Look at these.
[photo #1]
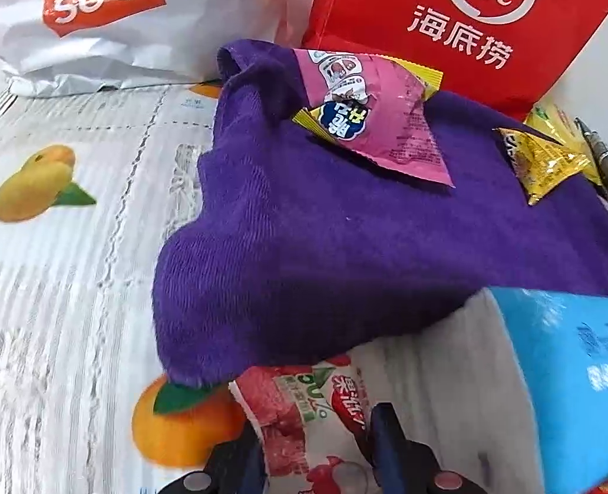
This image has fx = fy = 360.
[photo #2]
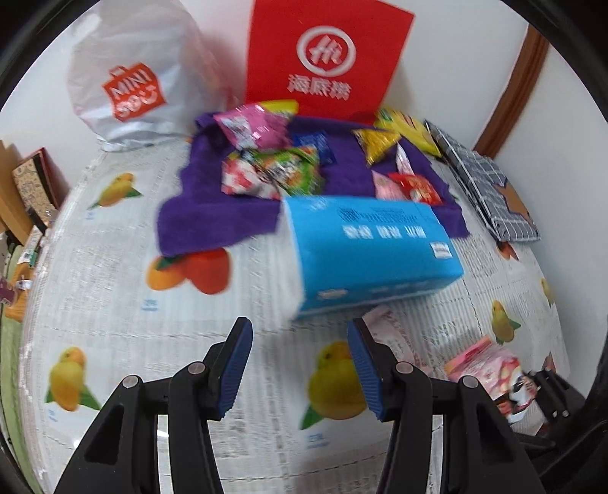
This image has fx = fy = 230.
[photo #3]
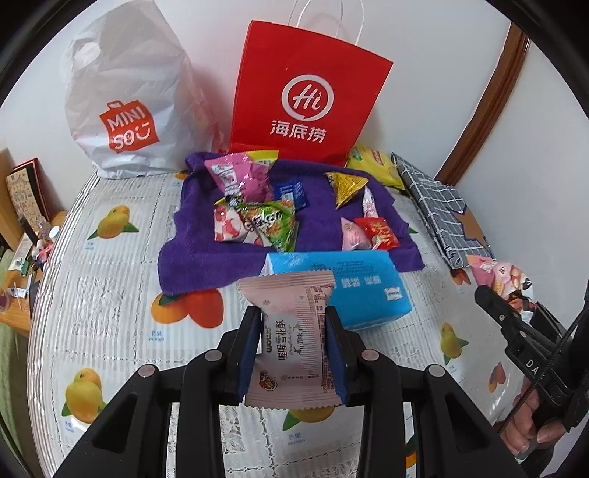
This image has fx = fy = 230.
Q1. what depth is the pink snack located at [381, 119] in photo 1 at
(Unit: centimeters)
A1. 19.7 cm, roughly.

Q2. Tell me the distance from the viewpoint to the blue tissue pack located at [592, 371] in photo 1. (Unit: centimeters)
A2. 10.1 cm, roughly.

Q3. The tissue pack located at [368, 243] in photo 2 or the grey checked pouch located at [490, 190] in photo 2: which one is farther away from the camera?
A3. My answer is the grey checked pouch.

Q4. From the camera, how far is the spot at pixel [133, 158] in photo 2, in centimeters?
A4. That's 26.5 cm.

